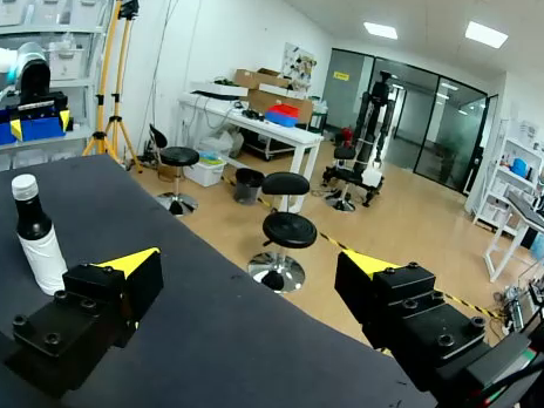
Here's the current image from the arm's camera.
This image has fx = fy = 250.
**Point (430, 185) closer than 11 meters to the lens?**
yes

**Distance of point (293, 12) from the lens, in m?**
3.31 meters

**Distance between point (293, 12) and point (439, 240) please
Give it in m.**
4.15 meters

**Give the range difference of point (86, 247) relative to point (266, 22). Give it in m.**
-2.62 meters

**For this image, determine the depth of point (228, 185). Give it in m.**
2.55 meters

